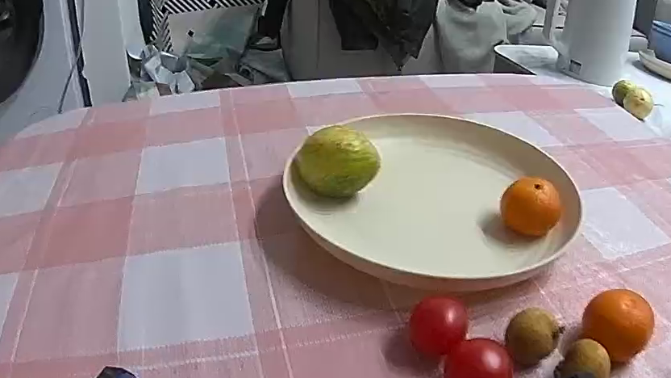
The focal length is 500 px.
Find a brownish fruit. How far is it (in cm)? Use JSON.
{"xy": [533, 333], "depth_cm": 25.9}
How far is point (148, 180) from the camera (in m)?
0.431
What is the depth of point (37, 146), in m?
0.496
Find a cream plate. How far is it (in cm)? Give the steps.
Location: (426, 223)
Endpoints: (283, 189), (581, 213)
Apparent span = sqrt((581 - 283)^2 + (213 - 189)^2) = 299 px
Actual span ≈ 23.0 cm
Distance = focal length * actual span / apparent span = 500 * 23.0 / 299 = 38.5 cm
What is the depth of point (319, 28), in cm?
140.1
